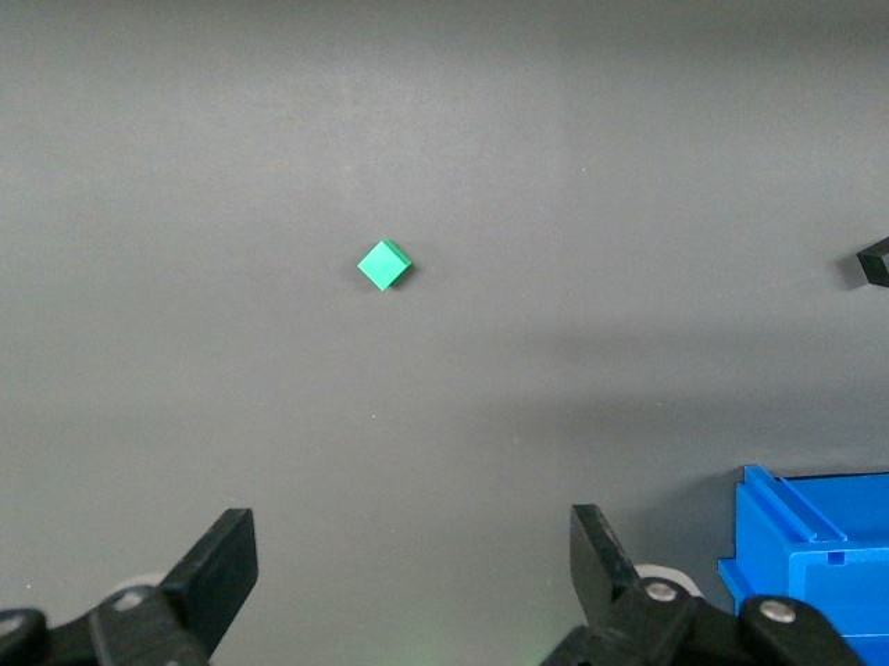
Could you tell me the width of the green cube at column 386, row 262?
Something like 1.6 inches.
